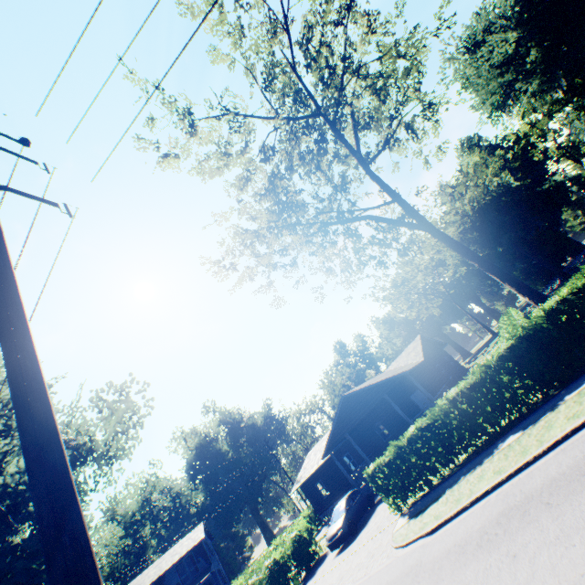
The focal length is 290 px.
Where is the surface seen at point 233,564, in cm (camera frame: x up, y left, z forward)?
(-6380, 1383, 6862)

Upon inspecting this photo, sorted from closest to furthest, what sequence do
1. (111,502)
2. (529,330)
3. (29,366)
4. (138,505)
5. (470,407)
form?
(29,366), (529,330), (470,407), (138,505), (111,502)

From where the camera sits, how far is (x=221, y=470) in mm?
75500

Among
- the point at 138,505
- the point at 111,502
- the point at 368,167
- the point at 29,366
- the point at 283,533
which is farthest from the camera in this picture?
the point at 111,502

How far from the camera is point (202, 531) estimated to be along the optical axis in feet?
126

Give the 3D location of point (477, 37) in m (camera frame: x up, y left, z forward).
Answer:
(37.20, -26.95, 42.59)

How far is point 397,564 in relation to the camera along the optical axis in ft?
31.1

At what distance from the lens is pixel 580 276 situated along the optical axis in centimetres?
1045

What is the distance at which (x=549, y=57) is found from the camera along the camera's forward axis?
36094mm

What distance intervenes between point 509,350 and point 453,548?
286 inches

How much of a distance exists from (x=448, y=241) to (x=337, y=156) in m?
7.66

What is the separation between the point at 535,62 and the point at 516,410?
4822 centimetres

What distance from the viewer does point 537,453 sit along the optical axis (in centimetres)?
795

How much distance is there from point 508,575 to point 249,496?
83802 mm

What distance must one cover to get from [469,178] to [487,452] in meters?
40.8

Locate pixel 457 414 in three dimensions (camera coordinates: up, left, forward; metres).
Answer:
(-5.49, -7.43, 13.16)

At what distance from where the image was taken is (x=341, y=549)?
56.2ft

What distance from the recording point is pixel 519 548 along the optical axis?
5.70m

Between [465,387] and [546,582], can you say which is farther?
[465,387]

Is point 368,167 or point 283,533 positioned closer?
point 368,167

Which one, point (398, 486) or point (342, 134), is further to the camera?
point (342, 134)

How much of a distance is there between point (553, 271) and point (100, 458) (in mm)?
56492

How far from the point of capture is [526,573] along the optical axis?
5082 mm
